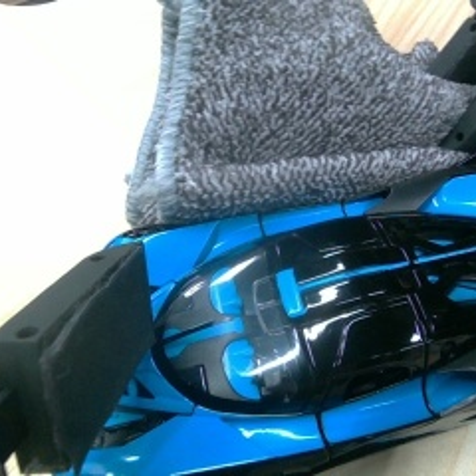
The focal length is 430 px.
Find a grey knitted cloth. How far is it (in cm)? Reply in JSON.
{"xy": [304, 116], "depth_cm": 12.1}
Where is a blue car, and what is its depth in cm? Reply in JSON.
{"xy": [330, 354], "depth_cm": 9.2}
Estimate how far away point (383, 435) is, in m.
0.092
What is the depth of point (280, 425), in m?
0.090
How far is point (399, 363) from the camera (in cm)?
9.3
